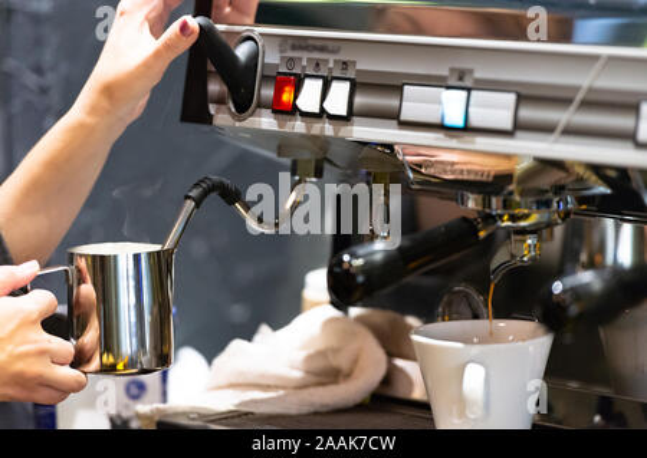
Input: Please report the distance between the lens and the steam wand at (232, 201). Give it in millimetres. Answer in JSON.
Output: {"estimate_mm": 1086}
Input: Relative to the camera, is the white ceramic cup at (482, 372) nearer than the white towel at (289, 369)? Answer in JSON.
Output: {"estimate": true}
Input: I'd like the distance from the camera to the knob at (232, 63). Give it in millimetres. Answer in JSON.
Output: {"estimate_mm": 984}
Input: Out of the point at (32, 171) and the point at (531, 118), which one is the farther away? Answer in JSON.
Output: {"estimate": "point at (32, 171)"}
